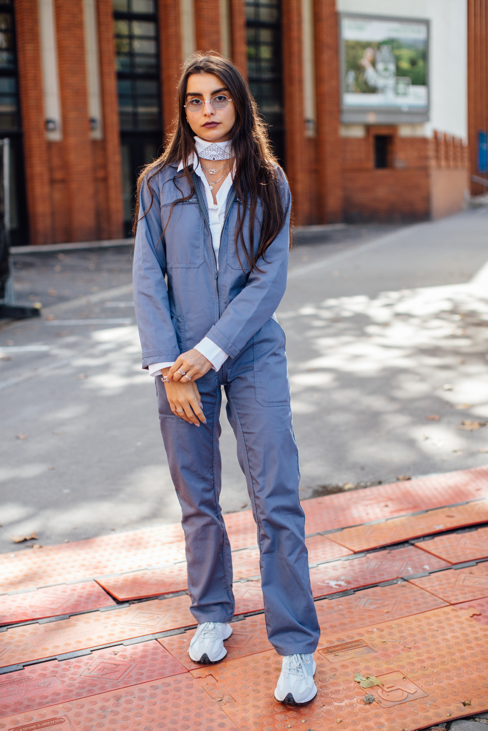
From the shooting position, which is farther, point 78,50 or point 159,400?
point 78,50

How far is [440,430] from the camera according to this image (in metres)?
5.41

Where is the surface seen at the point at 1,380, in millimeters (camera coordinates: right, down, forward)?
(-2387, 148, 7387)

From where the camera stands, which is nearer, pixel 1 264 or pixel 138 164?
pixel 1 264

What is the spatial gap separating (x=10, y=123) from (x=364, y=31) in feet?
43.7

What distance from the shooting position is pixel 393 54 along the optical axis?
1102 inches

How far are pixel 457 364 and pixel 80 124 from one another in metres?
17.4

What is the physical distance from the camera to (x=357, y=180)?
28.3m

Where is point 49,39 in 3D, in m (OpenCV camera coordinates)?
(-5.46, -9.17, 21.09)

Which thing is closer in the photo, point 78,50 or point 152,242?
point 152,242

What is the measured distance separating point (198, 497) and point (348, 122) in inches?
1041

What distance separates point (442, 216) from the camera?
3166cm

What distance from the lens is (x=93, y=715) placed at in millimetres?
2471

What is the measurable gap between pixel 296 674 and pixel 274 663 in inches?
9.5

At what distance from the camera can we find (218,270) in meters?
2.60

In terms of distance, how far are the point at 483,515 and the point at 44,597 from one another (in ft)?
7.16

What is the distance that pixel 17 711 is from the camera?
2500 millimetres

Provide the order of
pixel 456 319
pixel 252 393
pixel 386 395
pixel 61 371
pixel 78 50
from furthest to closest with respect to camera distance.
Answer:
pixel 78 50 → pixel 456 319 → pixel 61 371 → pixel 386 395 → pixel 252 393

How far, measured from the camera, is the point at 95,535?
158 inches

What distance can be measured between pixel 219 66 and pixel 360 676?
2.16m

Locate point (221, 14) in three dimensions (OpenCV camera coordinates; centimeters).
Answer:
(-71, -1126, 2409)

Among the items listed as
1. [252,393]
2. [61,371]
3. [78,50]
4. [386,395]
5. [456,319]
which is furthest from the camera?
[78,50]

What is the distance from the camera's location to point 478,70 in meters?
42.7
